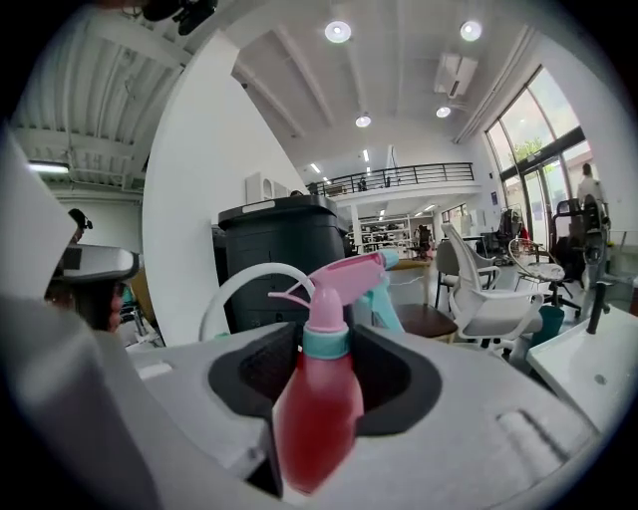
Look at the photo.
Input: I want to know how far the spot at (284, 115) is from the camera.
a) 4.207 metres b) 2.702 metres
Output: a
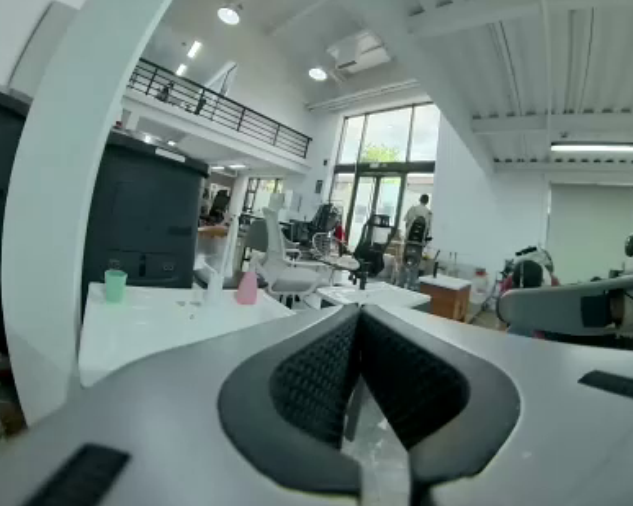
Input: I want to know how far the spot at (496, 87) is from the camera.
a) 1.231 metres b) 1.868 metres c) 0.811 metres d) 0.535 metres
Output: b
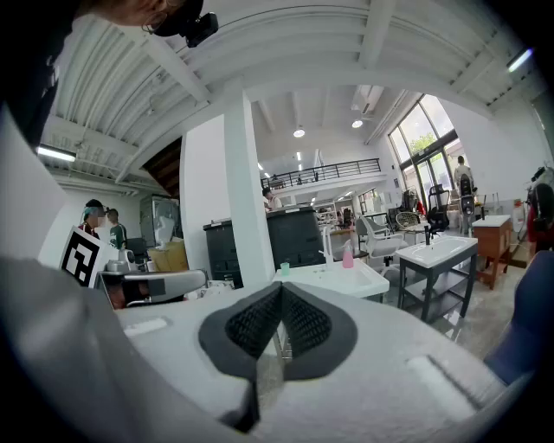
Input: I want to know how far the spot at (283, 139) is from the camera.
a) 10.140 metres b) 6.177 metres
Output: b
